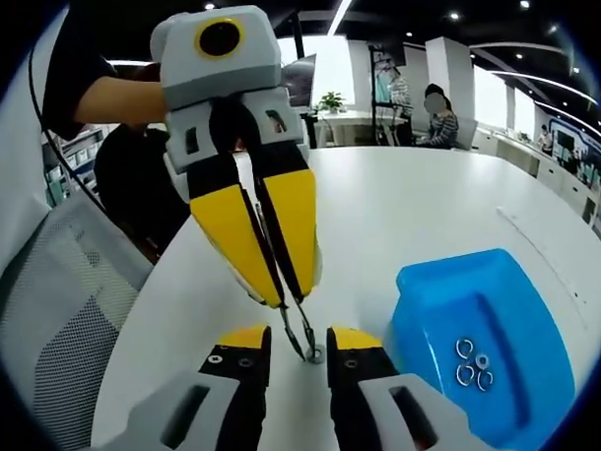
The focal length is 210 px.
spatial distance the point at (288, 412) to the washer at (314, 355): 4.7 cm.
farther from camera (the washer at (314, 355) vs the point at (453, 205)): The point at (453, 205).
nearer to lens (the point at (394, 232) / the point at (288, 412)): The point at (288, 412).
